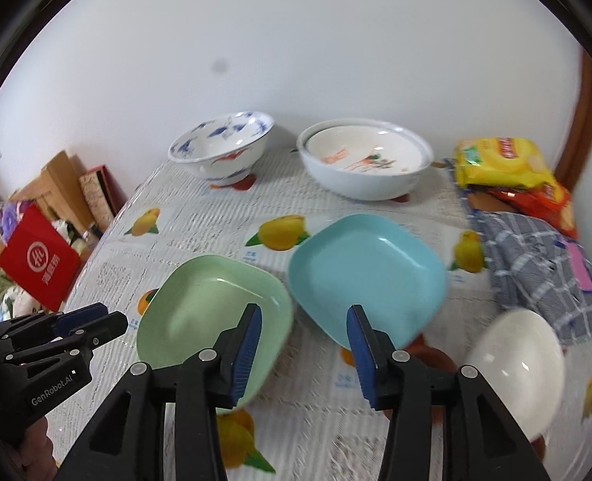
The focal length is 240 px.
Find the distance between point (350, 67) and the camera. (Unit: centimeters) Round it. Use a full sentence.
The camera is separated from point (350, 67) by 32 cm.
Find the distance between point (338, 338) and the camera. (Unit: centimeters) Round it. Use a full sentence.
The camera is separated from point (338, 338) by 18 cm.
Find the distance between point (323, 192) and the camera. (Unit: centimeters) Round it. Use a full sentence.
The camera is separated from point (323, 192) by 35 cm.
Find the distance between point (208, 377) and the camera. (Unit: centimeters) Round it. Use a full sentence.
The camera is separated from point (208, 377) by 7 cm.
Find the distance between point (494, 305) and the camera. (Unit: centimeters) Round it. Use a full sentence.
The camera is separated from point (494, 305) by 20 cm.
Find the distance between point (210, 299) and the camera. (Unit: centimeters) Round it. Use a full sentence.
The camera is separated from point (210, 299) by 23 cm.
